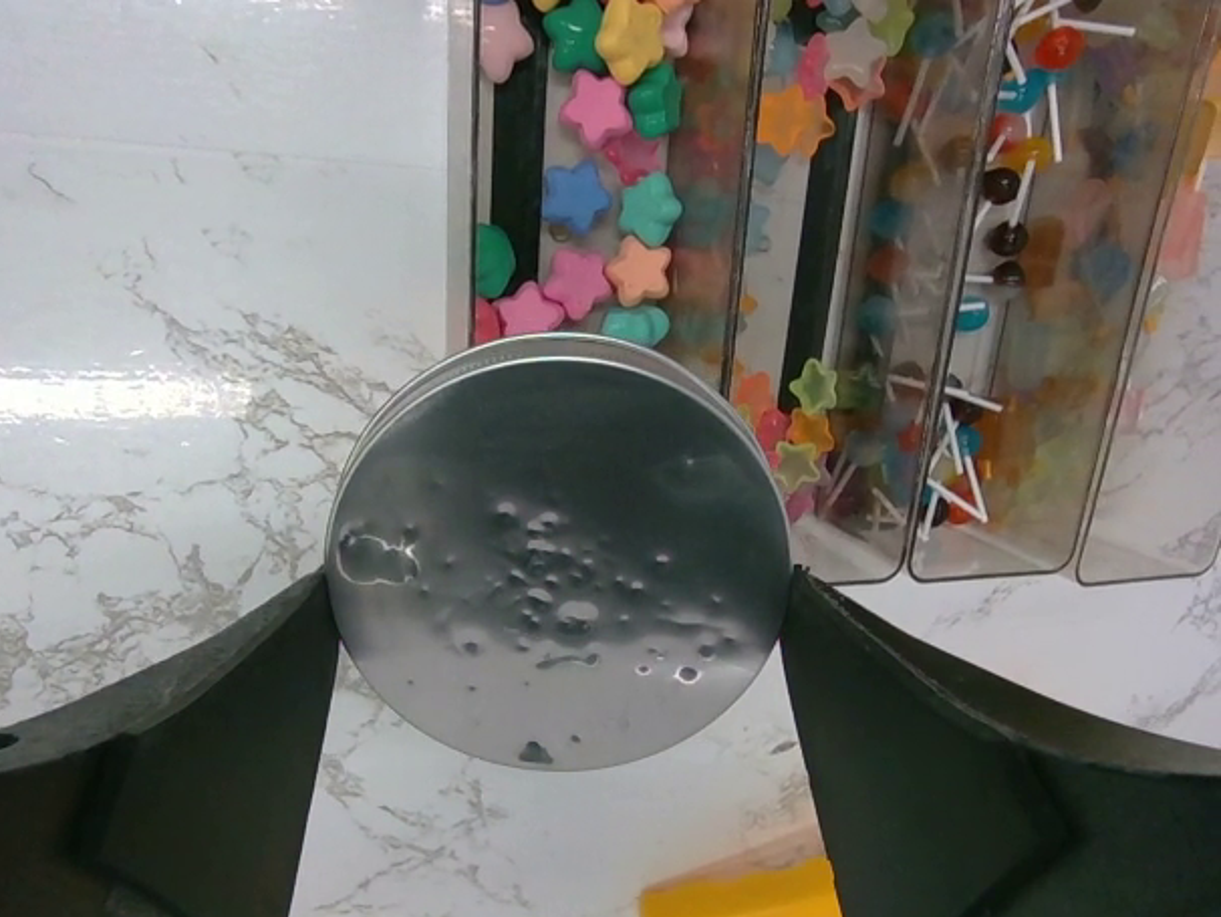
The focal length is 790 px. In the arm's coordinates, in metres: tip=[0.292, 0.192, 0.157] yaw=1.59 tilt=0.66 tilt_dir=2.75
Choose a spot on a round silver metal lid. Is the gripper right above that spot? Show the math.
Round silver metal lid: pixel (561, 559)
Going straight down, the gripper lands at: (563, 595)
Gap right in the picture ≈ -0.004 m
Gap up in the picture ≈ 0.012 m
Picture right, in the arm's axes = (cos(yaw), sin(yaw)) = (cos(1.59), sin(1.59)) = (-0.019, 1.000)
Picture up, in the arm's axes = (-sin(yaw), cos(yaw)) = (-1.000, -0.019)
Move = gap right × picture right + gap up × picture up = -0.004 × (-0.019, 1.000) + 0.012 × (-1.000, -0.019) = (-0.012, -0.004) m
Target = tip + move = (0.292, 0.192) + (-0.012, -0.004) = (0.280, 0.188) m
Distance to move = √((-0.012)² + (-0.004)²) = 0.013 m
Lined up (within 0.02 m)? 0.013 < 0.02, so yes
